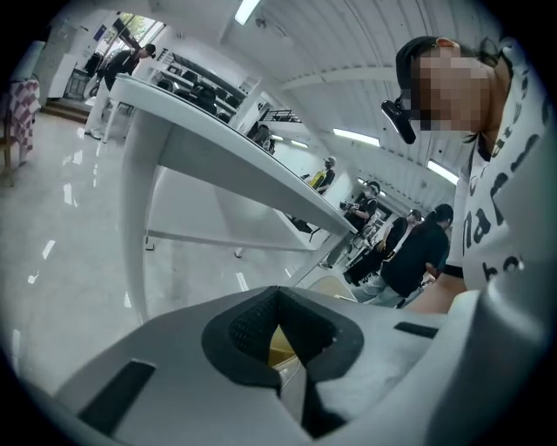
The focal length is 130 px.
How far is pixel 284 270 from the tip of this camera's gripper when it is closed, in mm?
1389

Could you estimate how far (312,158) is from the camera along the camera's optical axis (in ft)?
14.678

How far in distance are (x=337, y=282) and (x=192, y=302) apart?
30.01 inches

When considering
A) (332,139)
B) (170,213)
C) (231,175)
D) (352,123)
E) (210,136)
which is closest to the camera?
(210,136)

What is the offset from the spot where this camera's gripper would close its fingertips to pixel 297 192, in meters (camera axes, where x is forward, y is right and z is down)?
(0.093, 0.022, -0.103)

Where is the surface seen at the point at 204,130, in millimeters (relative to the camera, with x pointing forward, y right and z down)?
(96, -67, -85)

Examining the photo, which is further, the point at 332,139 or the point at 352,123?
the point at 332,139

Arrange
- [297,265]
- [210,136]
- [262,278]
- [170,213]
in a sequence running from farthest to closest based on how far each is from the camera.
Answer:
[297,265] > [262,278] > [170,213] > [210,136]

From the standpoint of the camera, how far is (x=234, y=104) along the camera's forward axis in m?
2.149

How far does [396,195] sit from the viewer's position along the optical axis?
3.602m

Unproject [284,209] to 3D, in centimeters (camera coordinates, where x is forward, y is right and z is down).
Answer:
(26.0, 1.2, -2.7)

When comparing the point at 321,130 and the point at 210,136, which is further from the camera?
the point at 321,130

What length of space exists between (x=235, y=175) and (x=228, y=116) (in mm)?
3318

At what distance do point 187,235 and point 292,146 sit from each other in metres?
5.574

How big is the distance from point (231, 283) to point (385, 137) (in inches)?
149.29

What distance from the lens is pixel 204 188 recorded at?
452 millimetres

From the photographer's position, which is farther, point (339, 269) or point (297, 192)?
point (339, 269)

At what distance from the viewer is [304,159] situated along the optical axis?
4639 mm

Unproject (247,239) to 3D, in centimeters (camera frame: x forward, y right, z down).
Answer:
(37.2, -8.9, 4.7)

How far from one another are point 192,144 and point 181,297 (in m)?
0.829

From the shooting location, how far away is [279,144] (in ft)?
16.732

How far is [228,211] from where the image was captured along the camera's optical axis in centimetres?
43.1

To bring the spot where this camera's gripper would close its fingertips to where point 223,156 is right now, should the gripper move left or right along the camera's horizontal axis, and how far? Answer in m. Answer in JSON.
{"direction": "left", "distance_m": 0.067}

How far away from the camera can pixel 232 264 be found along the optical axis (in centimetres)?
104.2

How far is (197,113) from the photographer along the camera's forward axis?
8.2 centimetres

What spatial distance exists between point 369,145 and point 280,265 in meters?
3.637

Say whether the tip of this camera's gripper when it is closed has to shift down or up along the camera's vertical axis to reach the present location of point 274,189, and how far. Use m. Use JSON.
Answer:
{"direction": "up", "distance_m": 0.104}
